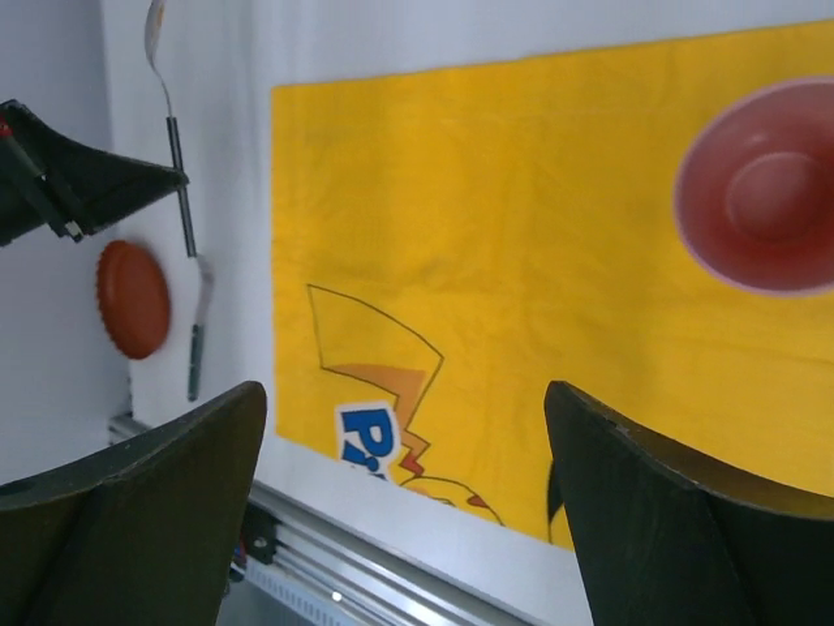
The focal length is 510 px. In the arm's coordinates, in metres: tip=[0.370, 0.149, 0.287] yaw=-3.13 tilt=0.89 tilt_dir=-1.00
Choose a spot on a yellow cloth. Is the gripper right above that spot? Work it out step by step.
Yellow cloth: at (478, 248)
Going straight down, the gripper lands at: (608, 300)
Error right in the image ≈ -0.105 m
Error up in the image ≈ 0.035 m
Image right, in the arm's axes = (cos(yaw), sin(yaw)) = (cos(-3.13), sin(-3.13)) = (-1.000, -0.012)
Image up, in the arm's axes = (-sin(yaw), cos(yaw)) = (0.012, -1.000)
Move = error right * image right + error up * image up = -0.105 * (-1.000, -0.012) + 0.035 * (0.012, -1.000) = (0.105, -0.034) m
Goal = tip + move = (0.370, 0.149) + (0.105, -0.034) = (0.475, 0.115) m
Length of the move = sqrt(0.105^2 + (-0.034)^2) = 0.110 m
Lined up (within 0.02 m)? 0.110 >= 0.02, so no
